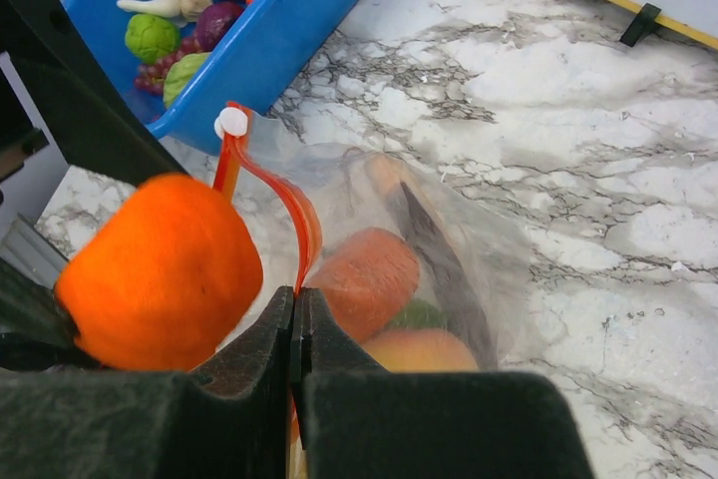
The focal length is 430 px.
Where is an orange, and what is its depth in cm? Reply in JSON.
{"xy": [159, 284], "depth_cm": 12.8}
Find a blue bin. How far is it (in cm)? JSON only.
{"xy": [282, 29], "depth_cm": 45.4}
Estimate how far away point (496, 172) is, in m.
0.40
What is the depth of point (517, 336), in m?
0.35
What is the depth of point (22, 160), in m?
0.19
